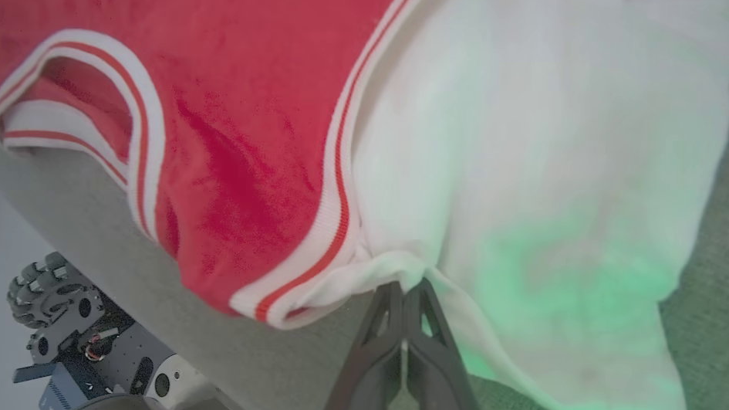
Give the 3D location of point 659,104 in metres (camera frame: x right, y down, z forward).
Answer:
(0.076, -0.026, 0.092)

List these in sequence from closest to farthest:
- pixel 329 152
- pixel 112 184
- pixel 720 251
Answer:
pixel 720 251, pixel 329 152, pixel 112 184

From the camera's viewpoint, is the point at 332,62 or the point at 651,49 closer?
the point at 651,49

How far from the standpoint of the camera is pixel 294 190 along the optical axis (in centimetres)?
13.9

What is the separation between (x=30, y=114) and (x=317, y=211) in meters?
0.167

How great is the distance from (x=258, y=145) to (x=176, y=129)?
0.035 metres

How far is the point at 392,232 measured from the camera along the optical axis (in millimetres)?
118

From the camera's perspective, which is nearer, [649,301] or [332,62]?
[649,301]

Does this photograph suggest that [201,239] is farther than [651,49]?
Yes

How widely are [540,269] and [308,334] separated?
0.282 ft

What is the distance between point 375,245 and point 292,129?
5.3 cm

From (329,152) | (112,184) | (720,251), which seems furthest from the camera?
(112,184)

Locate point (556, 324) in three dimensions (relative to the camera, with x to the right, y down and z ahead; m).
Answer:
(0.054, 0.033, 0.101)

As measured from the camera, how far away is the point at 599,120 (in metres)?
0.098

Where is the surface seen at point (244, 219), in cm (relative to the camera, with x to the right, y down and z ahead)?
(-4.3, 0.5, 14.2)

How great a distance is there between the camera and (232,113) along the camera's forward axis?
15.1 centimetres

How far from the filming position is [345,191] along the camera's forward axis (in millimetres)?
127

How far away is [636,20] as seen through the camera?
0.308 ft

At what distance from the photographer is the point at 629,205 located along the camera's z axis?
0.310ft

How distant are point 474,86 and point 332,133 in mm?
48

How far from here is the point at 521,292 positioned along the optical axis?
10.7cm

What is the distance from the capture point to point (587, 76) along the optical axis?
99mm

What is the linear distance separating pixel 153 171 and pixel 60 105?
0.075 metres
